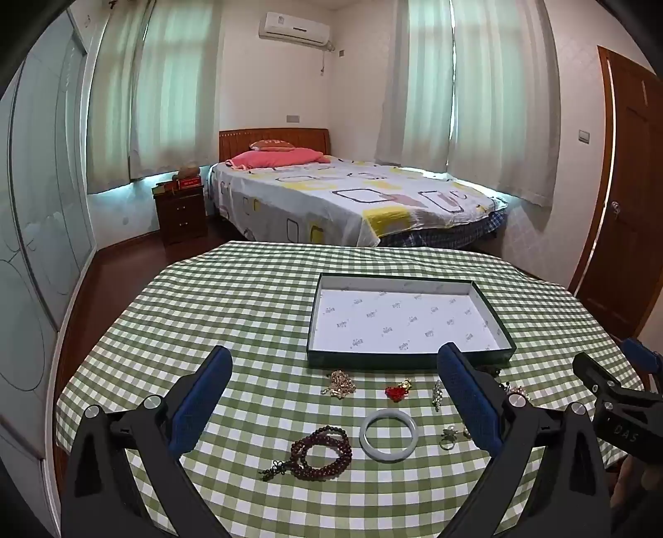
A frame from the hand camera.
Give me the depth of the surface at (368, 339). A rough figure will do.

397mm or so.

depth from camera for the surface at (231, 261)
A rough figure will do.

618mm or so.

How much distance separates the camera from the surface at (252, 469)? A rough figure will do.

Around 206mm.

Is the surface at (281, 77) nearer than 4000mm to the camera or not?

Yes

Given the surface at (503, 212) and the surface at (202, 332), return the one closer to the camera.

The surface at (202, 332), it seems.

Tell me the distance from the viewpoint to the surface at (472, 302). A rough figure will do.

The depth is 489mm.

